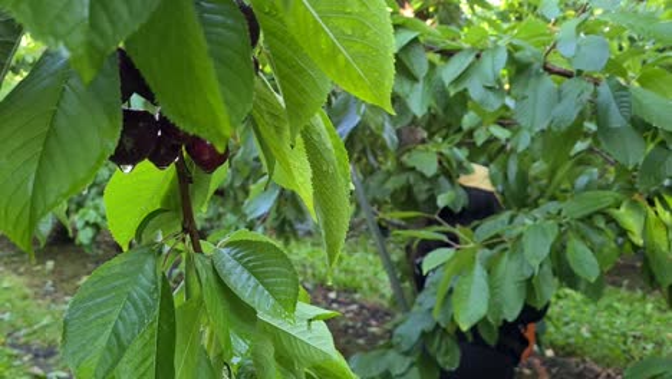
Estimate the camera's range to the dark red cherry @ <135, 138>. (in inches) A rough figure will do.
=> 20
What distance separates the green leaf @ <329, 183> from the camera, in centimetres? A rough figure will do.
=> 55
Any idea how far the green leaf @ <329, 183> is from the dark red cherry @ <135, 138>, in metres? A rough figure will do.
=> 0.10
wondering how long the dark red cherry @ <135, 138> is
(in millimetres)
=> 26
